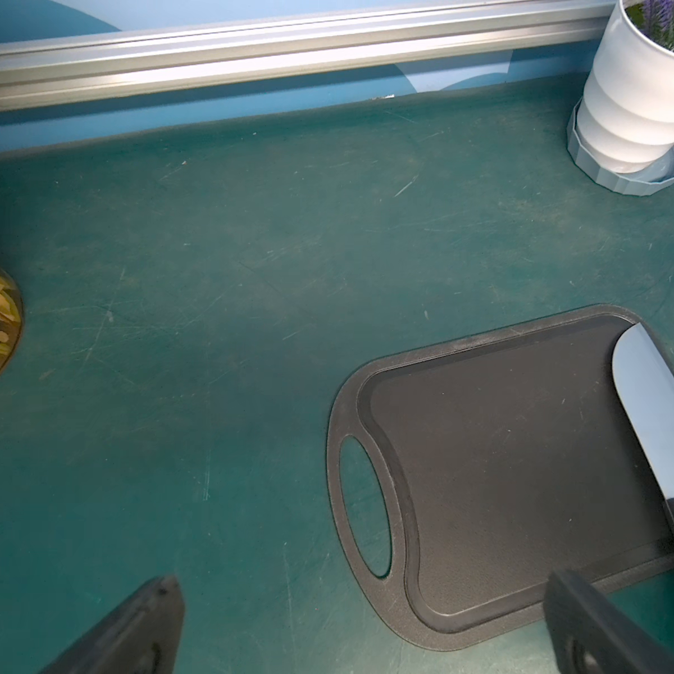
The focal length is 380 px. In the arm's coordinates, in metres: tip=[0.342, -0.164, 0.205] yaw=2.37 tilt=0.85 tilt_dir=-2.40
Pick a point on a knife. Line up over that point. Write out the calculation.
Knife: pixel (667, 420)
Going straight down, the gripper lands at: (347, 537)
Gap right in the image ~ 0.258 m
Gap up in the image ~ 0.078 m
Image right, in the arm's axes = (cos(yaw), sin(yaw)) = (cos(2.37), sin(2.37)) = (-0.717, 0.697)
Image up, in the arm's axes = (-sin(yaw), cos(yaw)) = (-0.697, -0.717)
Move = gap right * image right + gap up * image up = 0.258 * (-0.717, 0.697) + 0.078 * (-0.697, -0.717) = (-0.239, 0.124) m
New position = tip + move = (0.342, -0.164) + (-0.239, 0.124) = (0.103, -0.040) m
Length of the move = sqrt((-0.239)**2 + 0.124**2) = 0.269 m
Lined up already (within 0.02 m)? 0.269 >= 0.02, so no
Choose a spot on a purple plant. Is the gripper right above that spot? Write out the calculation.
Purple plant: pixel (650, 105)
Going straight down, the gripper lands at: (347, 537)
Gap right in the image ~ 0.250 m
Gap up in the image ~ 0.315 m
Image right, in the arm's axes = (cos(yaw), sin(yaw)) = (cos(2.37), sin(2.37)) = (-0.717, 0.697)
Image up, in the arm's axes = (-sin(yaw), cos(yaw)) = (-0.697, -0.717)
Move = gap right * image right + gap up * image up = 0.250 * (-0.717, 0.697) + 0.315 * (-0.697, -0.717) = (-0.399, -0.052) m
New position = tip + move = (0.342, -0.164) + (-0.399, -0.052) = (-0.057, -0.216) m
Length of the move = sqrt((-0.399)**2 + (-0.052)**2) = 0.402 m
Lined up (within 0.02 m)? 0.402 >= 0.02, so no
